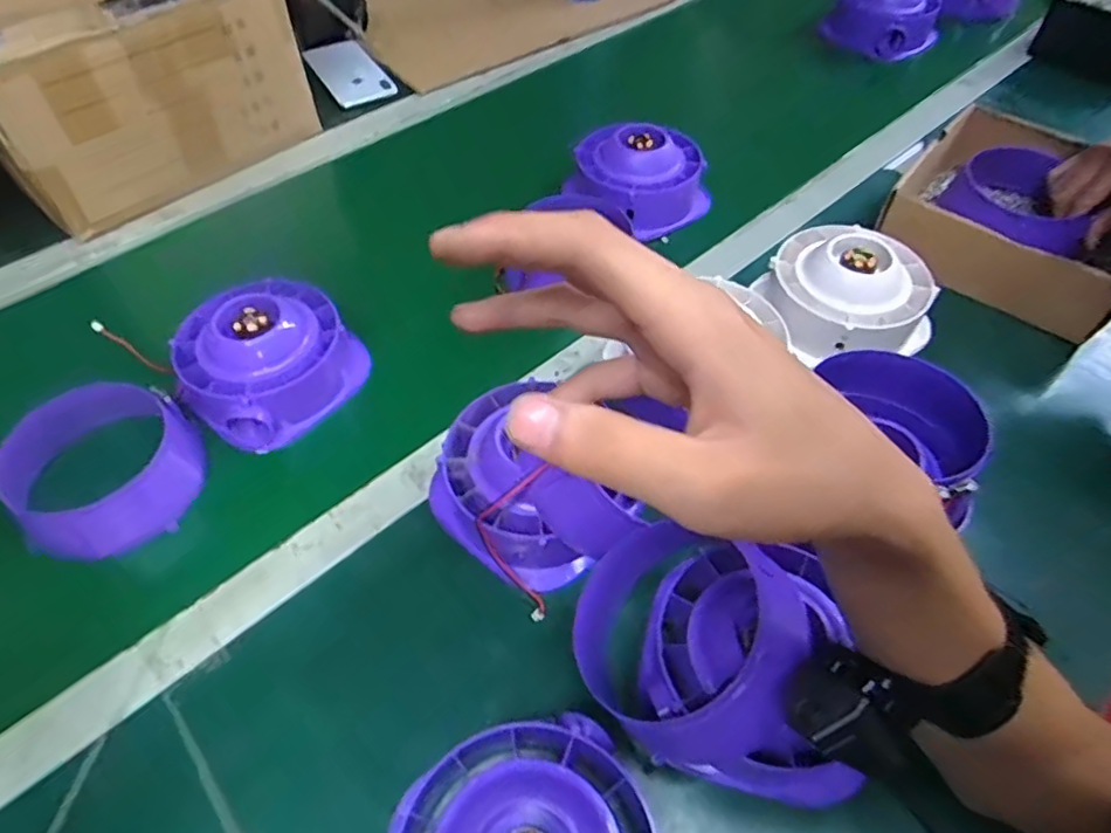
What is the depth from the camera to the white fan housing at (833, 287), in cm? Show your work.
Opposite edges: (752, 287), (939, 287)
Real size parallel to the image plane ≈ 16.3 cm
Apparent size = 939 - 752 = 187 px
Focal length ≈ 680 px
Depth = focal length × real size / apparent size = 680 × 16.3 / 187 = 59.3 cm
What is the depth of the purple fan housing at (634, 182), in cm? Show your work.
Opposite edges: (561, 190), (708, 191)
Real size parallel to the image plane ≈ 15.2 cm
Apparent size = √((708 - 561)² + (191 - 190)²) = 147 px
Depth = focal length × real size / apparent size = 680 × 15.2 / 147 = 70.3 cm
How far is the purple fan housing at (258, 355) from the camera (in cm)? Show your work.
Opposite edges: (193, 414), (336, 307)
Real size parallel to the image plane ≈ 14.7 cm
Apparent size = √((336 - 193)² + (414 - 307)²) = 179 px
Depth = focal length × real size / apparent size = 680 × 14.7 / 179 = 55.8 cm
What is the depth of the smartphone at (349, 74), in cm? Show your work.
Opposite edges: (302, 53), (397, 92)
Real size parallel to the image plane ≈ 13.2 cm
Apparent size = √((397 - 302)² + (92 - 53)²) = 103 px
Depth = focal length × real size / apparent size = 680 × 13.2 / 103 = 87.1 cm
